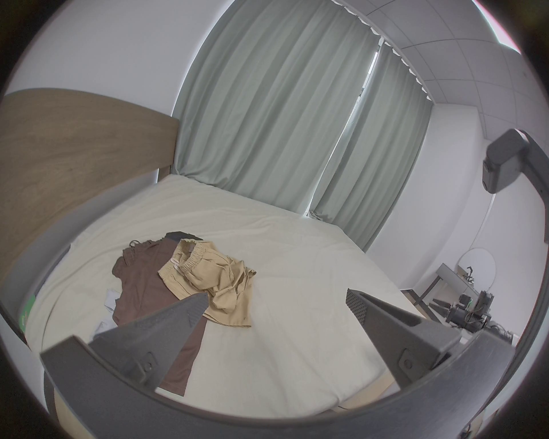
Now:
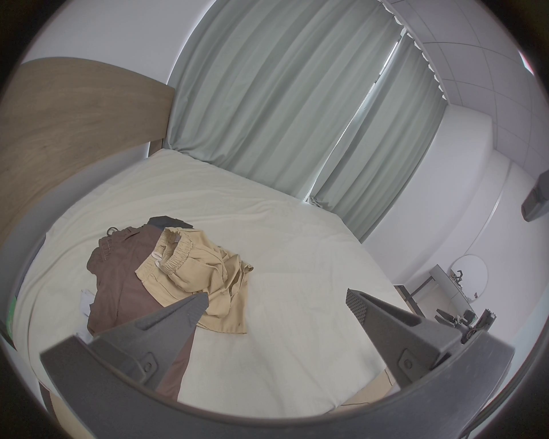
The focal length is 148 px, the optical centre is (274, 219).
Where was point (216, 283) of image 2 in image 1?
[224, 281]
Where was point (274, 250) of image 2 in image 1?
[275, 259]
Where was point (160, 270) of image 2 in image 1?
[178, 272]
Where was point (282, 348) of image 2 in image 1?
[284, 341]
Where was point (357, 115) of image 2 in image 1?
[346, 130]
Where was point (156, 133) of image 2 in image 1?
[165, 160]
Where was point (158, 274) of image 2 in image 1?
[176, 275]
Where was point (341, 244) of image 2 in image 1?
[341, 252]
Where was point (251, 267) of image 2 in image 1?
[254, 272]
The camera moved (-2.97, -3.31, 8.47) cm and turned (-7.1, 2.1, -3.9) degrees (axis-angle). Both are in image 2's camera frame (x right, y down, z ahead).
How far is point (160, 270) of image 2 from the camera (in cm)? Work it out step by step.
Match in image 1: (178, 272)
Lens distortion: too large to triangulate
Depth ≈ 27.9 cm
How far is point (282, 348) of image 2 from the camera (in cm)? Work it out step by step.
Match in image 1: (284, 341)
Lens distortion: too large to triangulate
Depth ≈ 32.3 cm
